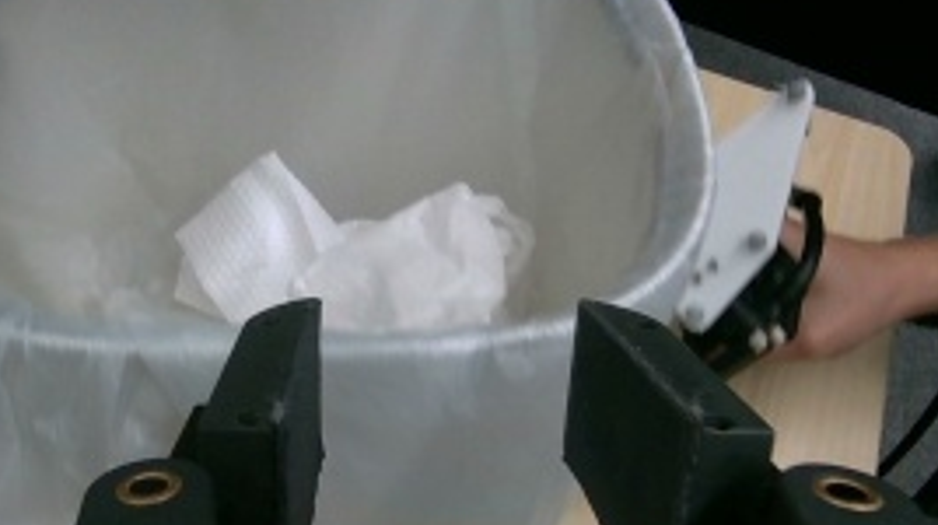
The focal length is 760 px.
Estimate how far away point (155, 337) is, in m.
0.142
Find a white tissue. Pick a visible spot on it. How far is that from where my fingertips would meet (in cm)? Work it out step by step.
Where the fingertips would meet: pixel (446, 362), depth ~ 11.4 cm
White tissue: pixel (414, 267), depth ~ 26.4 cm
Forward = object depth - fingertip depth = 26.4 - 11.4 = 15.0 cm
Right of the fingertips ~ 0.2 cm
Down from the fingertips ~ -2.3 cm
Distance = sqrt(forward**2 + right**2 + down**2) = sqrt(15.0**2 + 0.2**2 + (-2.3)**2) = 15.2 cm
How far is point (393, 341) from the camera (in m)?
0.144
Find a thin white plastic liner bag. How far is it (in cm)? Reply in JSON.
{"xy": [421, 40], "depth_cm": 27.1}
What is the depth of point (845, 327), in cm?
35.6
